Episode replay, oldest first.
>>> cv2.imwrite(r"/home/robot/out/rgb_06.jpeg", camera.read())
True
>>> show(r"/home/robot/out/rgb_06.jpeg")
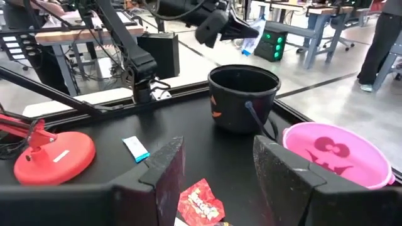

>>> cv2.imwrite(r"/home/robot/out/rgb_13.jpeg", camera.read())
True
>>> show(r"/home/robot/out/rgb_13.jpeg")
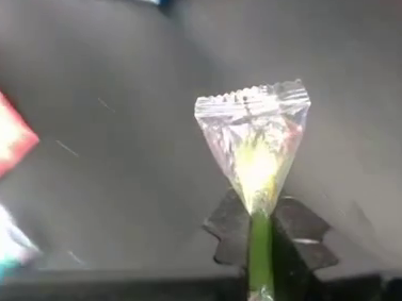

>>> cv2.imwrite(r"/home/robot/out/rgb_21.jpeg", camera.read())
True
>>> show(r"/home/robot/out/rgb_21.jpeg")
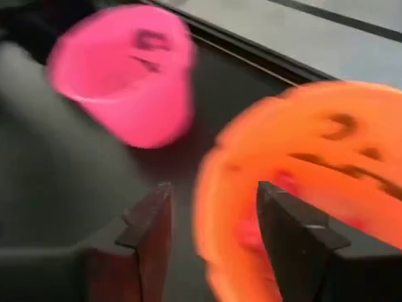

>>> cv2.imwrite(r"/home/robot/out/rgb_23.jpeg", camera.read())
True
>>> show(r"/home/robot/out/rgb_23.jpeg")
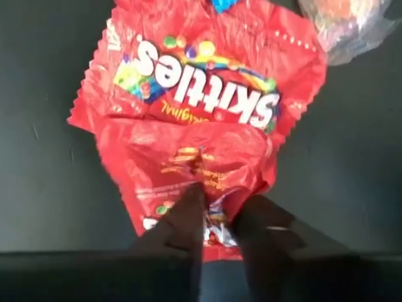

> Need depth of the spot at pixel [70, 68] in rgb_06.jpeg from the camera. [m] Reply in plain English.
Estimated at 1.70 metres.
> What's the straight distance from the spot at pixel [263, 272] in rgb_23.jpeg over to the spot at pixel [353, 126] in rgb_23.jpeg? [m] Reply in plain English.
I get 0.08 metres.
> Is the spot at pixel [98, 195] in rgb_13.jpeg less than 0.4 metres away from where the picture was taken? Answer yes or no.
Yes
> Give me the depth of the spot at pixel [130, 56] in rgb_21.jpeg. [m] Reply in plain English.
About 0.36 metres.
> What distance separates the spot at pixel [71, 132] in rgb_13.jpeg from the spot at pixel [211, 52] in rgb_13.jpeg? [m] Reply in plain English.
The distance is about 0.09 metres.
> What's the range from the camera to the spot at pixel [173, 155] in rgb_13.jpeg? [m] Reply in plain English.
It's 0.18 metres away.
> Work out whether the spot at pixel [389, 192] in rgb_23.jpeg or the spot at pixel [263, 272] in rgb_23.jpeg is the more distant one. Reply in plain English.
The spot at pixel [389, 192] in rgb_23.jpeg is the more distant one.
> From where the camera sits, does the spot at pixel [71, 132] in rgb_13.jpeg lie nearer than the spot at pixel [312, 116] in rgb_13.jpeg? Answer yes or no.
No
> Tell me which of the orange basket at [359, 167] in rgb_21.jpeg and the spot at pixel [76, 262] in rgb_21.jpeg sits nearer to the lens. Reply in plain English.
The spot at pixel [76, 262] in rgb_21.jpeg is closer to the camera.
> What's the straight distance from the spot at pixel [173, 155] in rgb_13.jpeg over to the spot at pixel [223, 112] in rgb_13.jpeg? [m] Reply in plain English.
About 0.07 metres, straight-line.
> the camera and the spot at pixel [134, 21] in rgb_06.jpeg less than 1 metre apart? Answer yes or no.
No
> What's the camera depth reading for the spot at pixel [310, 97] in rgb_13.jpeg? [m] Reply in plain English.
The depth is 0.16 metres.
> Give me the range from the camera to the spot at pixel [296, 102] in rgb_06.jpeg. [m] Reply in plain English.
About 2.33 metres from the camera.
